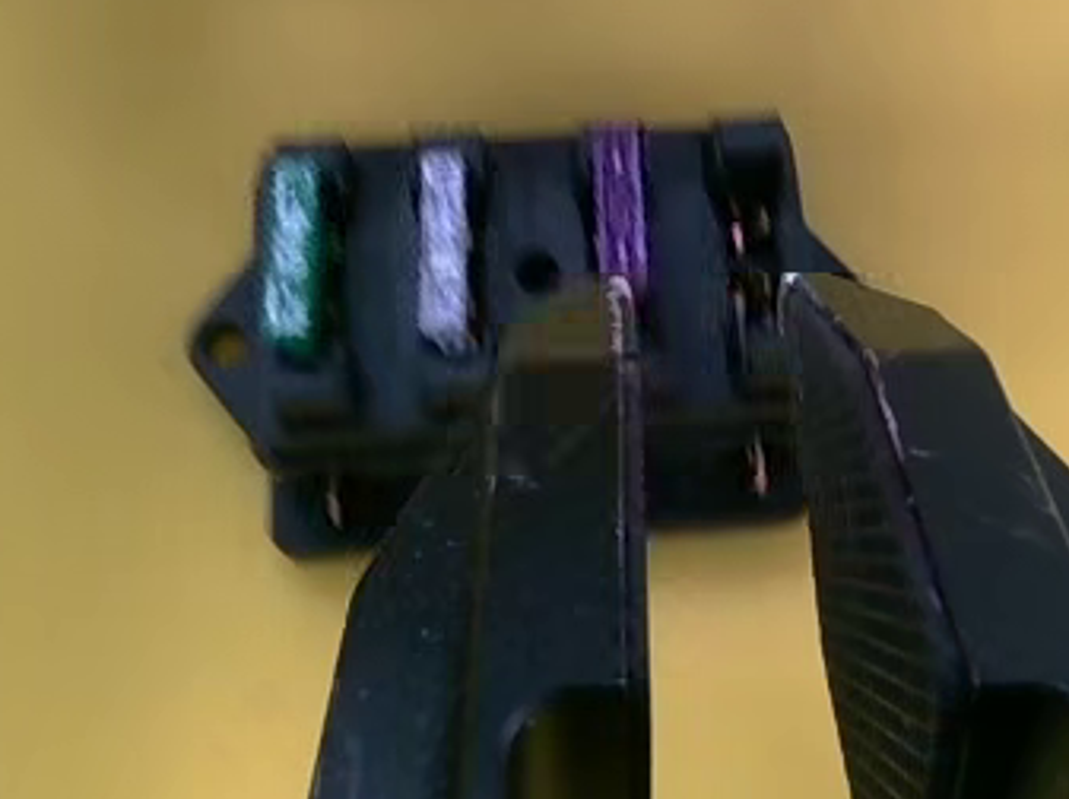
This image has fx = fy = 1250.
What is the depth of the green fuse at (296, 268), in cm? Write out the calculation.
Actual span ~ 2.4 cm
Edge pixels: (296, 156), (296, 359)
Span in pixels = 359 - 156 = 203 px
Depth = focal length * actual span / span in pixels = 1250 * 2.4 / 203 = 14.8 cm
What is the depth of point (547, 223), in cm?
14.2
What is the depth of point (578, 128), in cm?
16.0
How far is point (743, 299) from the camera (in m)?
0.139
